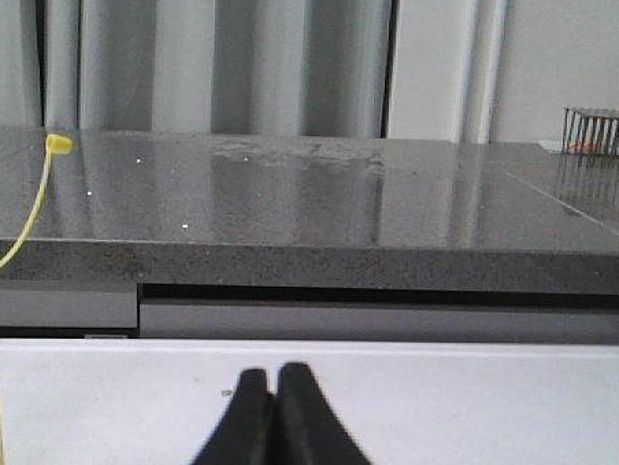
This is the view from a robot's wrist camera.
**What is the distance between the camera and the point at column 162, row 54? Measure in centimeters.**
119.2 centimeters

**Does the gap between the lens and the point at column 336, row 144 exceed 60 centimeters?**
yes

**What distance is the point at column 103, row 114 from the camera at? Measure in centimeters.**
116.6 centimeters

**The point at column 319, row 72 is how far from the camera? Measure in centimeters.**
119.6 centimeters

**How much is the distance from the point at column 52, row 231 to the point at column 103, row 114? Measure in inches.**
24.5 inches

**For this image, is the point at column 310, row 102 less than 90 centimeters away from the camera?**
no

